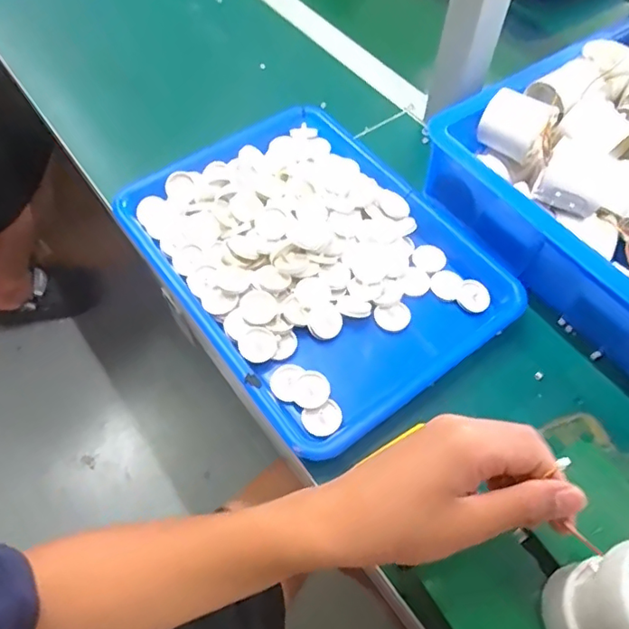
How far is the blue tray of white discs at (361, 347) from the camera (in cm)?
51.9
